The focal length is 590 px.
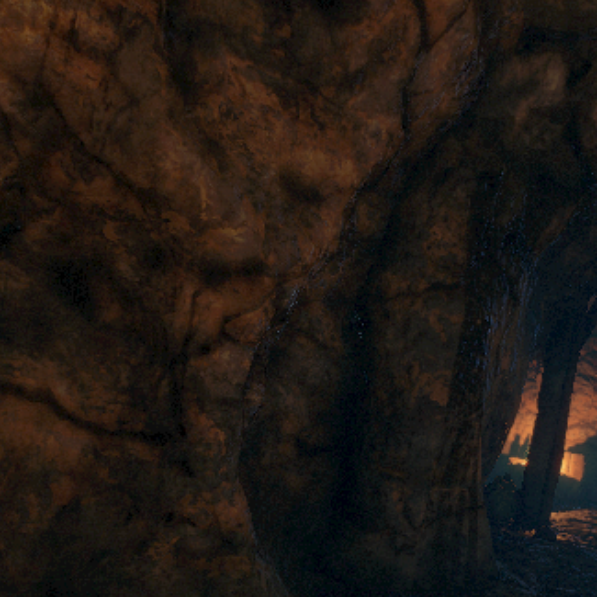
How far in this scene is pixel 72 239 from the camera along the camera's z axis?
437cm

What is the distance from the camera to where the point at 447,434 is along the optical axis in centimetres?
561

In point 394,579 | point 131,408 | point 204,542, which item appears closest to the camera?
point 204,542

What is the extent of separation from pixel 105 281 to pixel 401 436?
3.00 metres

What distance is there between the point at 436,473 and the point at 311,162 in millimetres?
3147

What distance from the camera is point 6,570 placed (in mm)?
3524

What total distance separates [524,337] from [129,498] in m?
6.07

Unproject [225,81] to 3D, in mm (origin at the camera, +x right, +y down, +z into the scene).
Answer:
(-473, -1436, 4360)

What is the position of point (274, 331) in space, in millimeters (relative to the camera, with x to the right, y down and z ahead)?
(-185, 306, 5022)

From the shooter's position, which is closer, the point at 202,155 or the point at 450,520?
the point at 202,155

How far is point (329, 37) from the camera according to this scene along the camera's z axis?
4339 mm

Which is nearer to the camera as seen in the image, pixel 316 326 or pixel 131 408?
pixel 131 408

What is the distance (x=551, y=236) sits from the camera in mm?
6693

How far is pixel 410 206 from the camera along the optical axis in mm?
5888

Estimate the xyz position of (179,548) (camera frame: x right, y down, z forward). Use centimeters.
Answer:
(-79, 167, 379)

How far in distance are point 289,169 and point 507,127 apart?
229 cm

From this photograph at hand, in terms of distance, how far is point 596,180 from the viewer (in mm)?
6223

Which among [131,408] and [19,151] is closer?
[19,151]

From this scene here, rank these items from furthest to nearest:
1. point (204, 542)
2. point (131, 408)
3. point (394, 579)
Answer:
point (394, 579) > point (131, 408) > point (204, 542)

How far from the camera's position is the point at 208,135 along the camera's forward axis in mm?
4294

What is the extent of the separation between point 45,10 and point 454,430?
4.58m

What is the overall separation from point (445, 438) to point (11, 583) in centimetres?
382

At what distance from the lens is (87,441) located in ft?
13.5
